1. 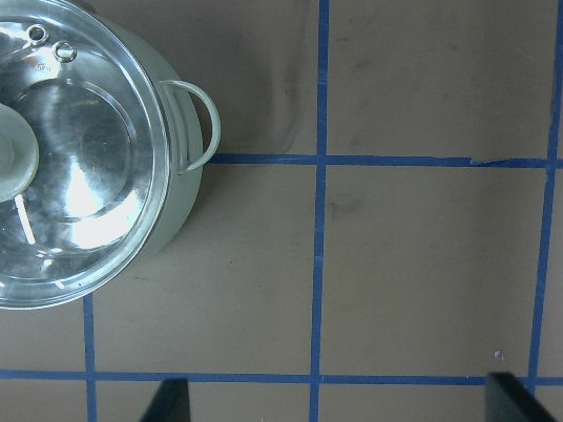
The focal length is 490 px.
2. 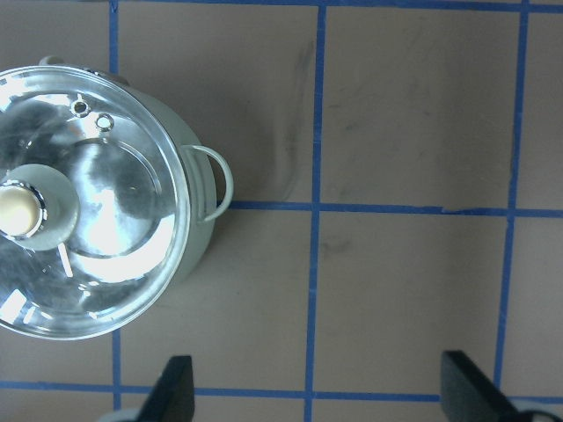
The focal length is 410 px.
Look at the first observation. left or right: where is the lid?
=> left
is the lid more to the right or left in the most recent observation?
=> left
